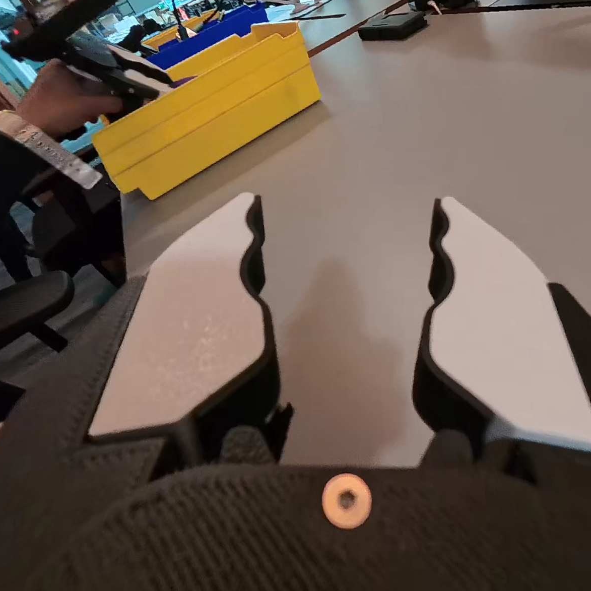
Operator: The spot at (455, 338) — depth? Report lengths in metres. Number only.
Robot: 0.077
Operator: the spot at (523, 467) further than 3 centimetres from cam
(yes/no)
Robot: yes
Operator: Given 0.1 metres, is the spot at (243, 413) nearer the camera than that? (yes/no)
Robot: yes
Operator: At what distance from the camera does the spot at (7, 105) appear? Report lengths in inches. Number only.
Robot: 62.0
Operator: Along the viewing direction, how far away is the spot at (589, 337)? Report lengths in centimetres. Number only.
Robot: 7.5
